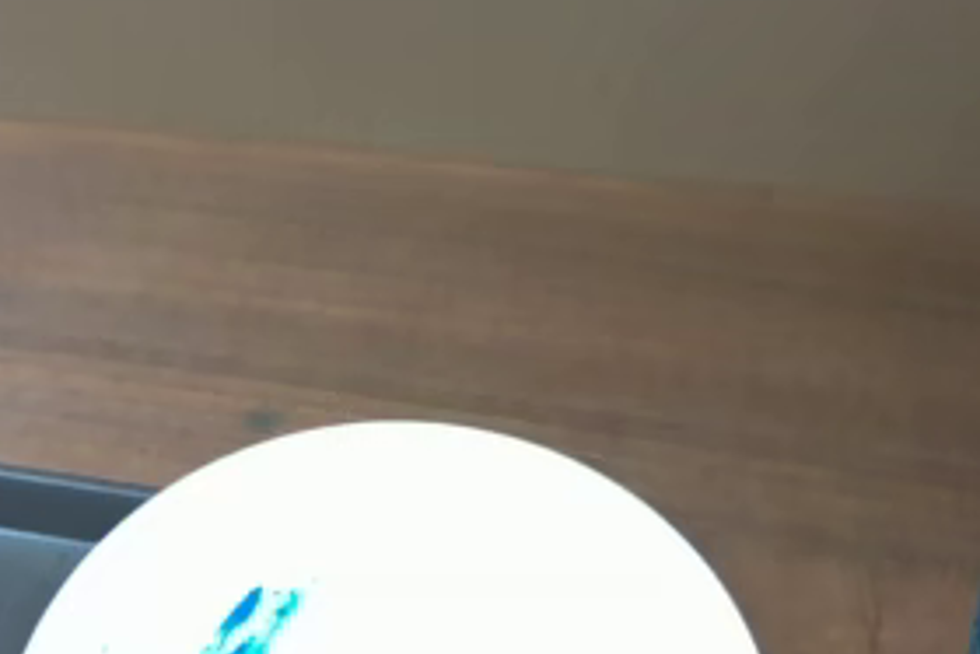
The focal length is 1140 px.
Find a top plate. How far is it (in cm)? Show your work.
Pixel: (393, 620)
Opposite edges: (43, 617), (740, 617)
Apparent span = 740 - 43 = 697 px
True span ~ 18.0 cm
Depth = focal length * true span / apparent span = 1140 * 18.0 / 697 = 29.4 cm
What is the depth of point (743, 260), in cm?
53.7
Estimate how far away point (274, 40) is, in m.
0.633
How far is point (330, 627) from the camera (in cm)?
31.1
